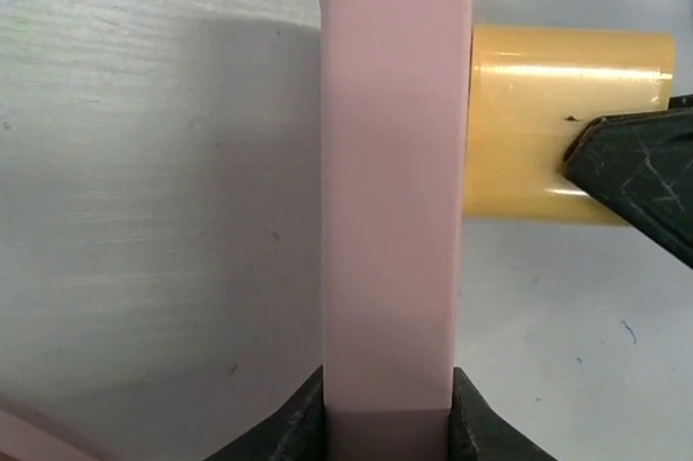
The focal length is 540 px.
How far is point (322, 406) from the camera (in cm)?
11.4
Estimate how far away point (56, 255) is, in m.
0.121
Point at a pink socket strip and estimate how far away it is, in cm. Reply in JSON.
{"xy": [396, 7], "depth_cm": 9.1}
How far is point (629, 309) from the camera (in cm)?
28.6
